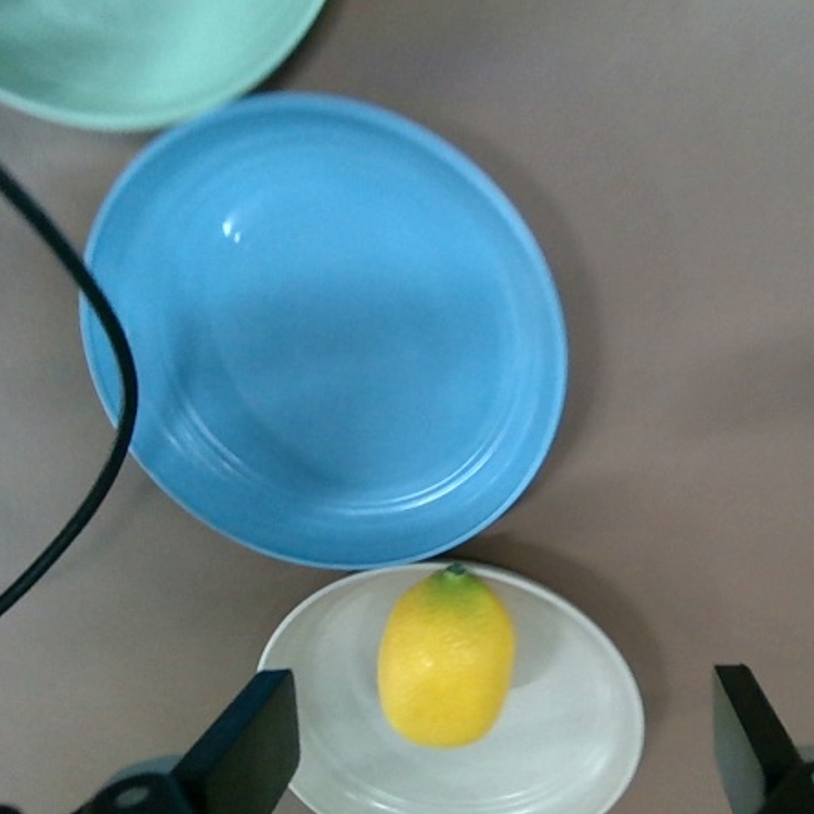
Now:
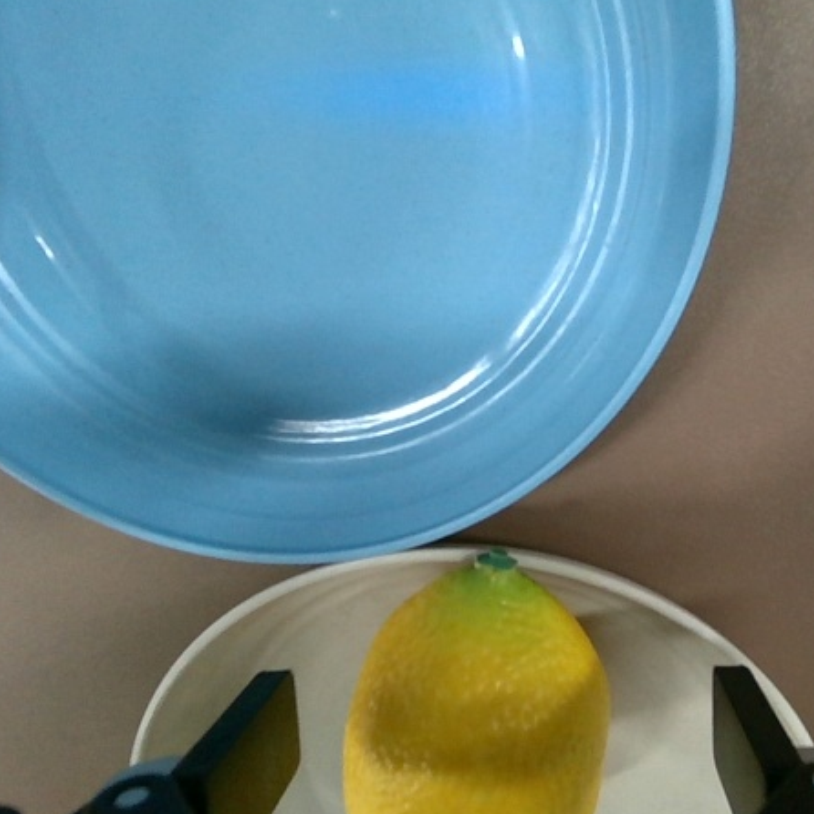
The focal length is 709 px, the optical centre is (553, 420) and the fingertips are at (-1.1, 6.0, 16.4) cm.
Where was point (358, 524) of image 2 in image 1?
[383, 548]
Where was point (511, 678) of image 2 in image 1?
[464, 630]
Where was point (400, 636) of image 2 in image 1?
[407, 608]
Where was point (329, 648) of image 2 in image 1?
[365, 614]
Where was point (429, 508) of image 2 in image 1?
[424, 540]
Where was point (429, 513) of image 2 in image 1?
[424, 543]
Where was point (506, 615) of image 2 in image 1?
[459, 598]
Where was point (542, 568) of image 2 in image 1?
[483, 574]
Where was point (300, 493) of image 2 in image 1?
[350, 531]
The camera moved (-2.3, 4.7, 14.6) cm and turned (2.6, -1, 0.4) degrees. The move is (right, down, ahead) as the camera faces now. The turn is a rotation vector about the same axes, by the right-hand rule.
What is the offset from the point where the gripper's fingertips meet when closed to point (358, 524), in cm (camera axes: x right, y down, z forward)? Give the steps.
Same point in image 1: (383, 548)
Lens distortion: small
Corrected for the turn = (383, 548) rotated by (-2.6, 1, -0.4) degrees = (396, 582)
Shift in y = 582 − 524 = 58 px
Pixels from centre = 582 − 420 = 162 px
Depth = (focal length × move down − pixels from centre × move ahead) ÷ shift = (709 × 4.7 − 162 × 14.6) ÷ 58 = (3332.3 − 2365.2) ÷ 58 = 967.1 ÷ 58 = 16.7 cm
Right of the camera = (x − centre x) × depth ÷ focal length = (358 − 553) × 16.7 ÷ 709 = -4.6 cm
Down from the camera = (y − centre y) × depth ÷ focal length = (524 − 420) × 16.7 ÷ 709 = 2.4 cm
Offset = (right, down, depth) − fingertips = (-4.6, 2.4, 16.7) − (-1.1, 6.0, 16.4) = (-3.5, -3.6, 0.3) cm
Would the fingertips close on that exact spot? no
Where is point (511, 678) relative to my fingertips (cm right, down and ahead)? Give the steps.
Same point in image 1: (464, 630)
Lens distortion: small
Corrected for the turn = (464, 630) rotated by (-2.6, 1, -0.4) degrees = (477, 666)
Shift in x = 477 − 511 = -34 px
Pixels from centre = 477 − 553 = -76 px
Depth = (focal length × move right − pixels from centre × move ahead) ÷ shift = (709 × (-2.3) − (-76) × 14.6) ÷ (-34) = (-1630.7 − (-1109.6)) ÷ (-34) = -521.1 ÷ (-34) = 15.3 cm
Right of the camera = (x − centre x) × depth ÷ focal length = (511 − 553) × 15.3 ÷ 709 = -0.9 cm
Down from the camera = (y − centre y) × depth ÷ focal length = (678 − 420) × 15.3 ÷ 709 = 5.6 cm
Offset = (right, down, depth) − fingertips = (-0.9, 5.6, 15.3) − (-1.1, 6.0, 16.4) = (0.2, -0.4, -1.1) cm
Would the fingertips close on that exact spot? yes
